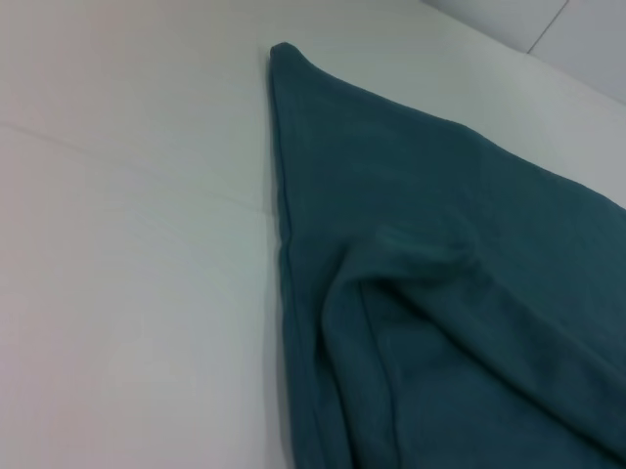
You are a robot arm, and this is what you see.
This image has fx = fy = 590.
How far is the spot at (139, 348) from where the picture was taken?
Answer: approximately 222 mm
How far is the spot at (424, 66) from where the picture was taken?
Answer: approximately 613 mm
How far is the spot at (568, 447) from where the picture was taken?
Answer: approximately 294 mm
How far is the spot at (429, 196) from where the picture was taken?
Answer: approximately 414 mm
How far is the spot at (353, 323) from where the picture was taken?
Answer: approximately 282 mm
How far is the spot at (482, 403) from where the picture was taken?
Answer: approximately 287 mm
